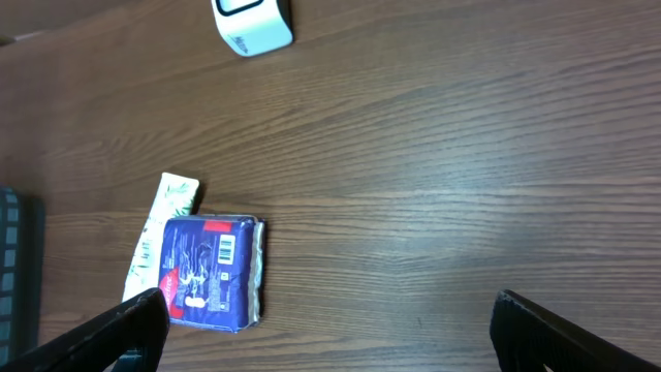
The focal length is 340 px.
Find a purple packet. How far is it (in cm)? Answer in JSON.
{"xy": [210, 273], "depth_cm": 39.5}
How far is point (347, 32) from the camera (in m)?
0.439
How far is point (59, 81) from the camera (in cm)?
64.2
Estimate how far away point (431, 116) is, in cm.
38.6
